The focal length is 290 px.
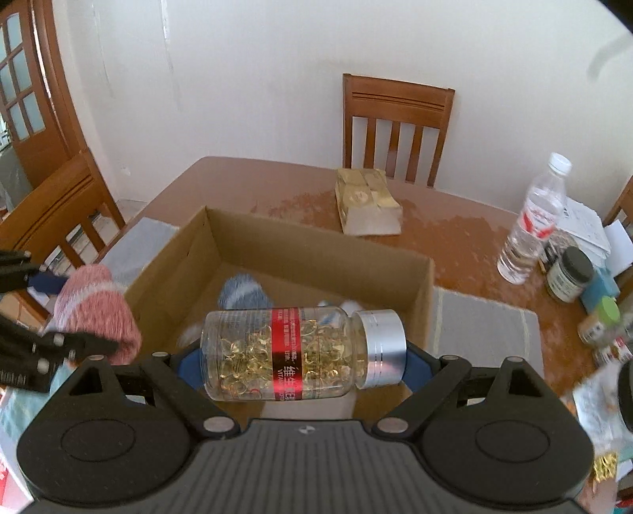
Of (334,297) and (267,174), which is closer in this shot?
(334,297)

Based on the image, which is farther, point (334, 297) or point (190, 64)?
point (190, 64)

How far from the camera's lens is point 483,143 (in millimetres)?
847

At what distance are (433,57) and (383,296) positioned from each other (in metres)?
0.868

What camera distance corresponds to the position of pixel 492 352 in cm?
31.4

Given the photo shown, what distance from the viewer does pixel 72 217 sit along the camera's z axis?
544 mm

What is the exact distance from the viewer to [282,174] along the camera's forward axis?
59.4 cm

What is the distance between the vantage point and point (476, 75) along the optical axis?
68.6 centimetres

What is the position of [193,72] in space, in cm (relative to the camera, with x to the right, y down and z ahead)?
(-47.8, -84.2, 97.0)

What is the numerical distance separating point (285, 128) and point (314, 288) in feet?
3.003

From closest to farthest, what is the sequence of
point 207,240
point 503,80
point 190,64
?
1. point 207,240
2. point 503,80
3. point 190,64

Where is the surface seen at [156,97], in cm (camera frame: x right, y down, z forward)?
(-72.0, -83.6, 109.5)

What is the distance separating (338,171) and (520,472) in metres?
0.517

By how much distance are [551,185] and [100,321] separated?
48.2 centimetres

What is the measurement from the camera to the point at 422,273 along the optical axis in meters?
0.298

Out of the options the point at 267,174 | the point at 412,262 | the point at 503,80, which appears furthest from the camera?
the point at 503,80

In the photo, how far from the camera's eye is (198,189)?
0.575 meters

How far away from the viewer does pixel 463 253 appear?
1.424ft

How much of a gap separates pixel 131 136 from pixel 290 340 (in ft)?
5.712

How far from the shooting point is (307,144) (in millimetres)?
1106

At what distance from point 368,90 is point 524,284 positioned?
2.541 feet

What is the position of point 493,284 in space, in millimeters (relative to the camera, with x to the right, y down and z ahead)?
(291, 20, 391)
